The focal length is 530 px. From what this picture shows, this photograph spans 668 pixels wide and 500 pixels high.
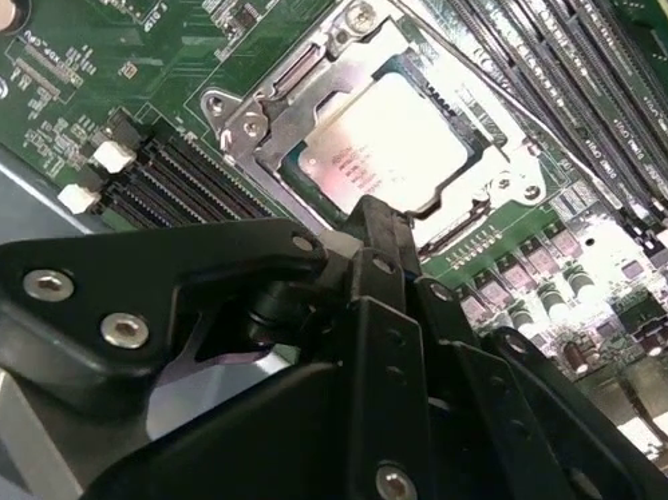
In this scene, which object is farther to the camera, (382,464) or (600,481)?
(600,481)

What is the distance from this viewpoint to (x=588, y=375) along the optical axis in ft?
0.74

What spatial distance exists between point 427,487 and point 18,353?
5.5 centimetres

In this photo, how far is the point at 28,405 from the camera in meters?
0.07

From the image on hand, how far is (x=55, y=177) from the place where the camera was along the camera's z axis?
0.607ft

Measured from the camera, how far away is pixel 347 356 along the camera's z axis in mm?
87

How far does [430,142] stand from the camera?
0.17 m

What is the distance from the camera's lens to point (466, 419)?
0.283 feet

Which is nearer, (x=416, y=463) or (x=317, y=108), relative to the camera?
(x=416, y=463)

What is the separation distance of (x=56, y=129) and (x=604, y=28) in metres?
0.17

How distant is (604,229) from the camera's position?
0.19m

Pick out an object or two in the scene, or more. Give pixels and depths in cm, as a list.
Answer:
- motherboard (184, 19): 15.8 cm
- cpu (390, 154): 16.9 cm

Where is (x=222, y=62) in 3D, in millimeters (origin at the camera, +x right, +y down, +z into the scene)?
(-34, -58, 164)

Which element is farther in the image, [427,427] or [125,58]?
[125,58]

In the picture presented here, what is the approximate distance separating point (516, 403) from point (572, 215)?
11.9cm

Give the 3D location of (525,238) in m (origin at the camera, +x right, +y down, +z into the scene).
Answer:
(0.070, -0.004, 0.193)

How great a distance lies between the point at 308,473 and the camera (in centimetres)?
6.7

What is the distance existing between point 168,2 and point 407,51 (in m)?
0.07
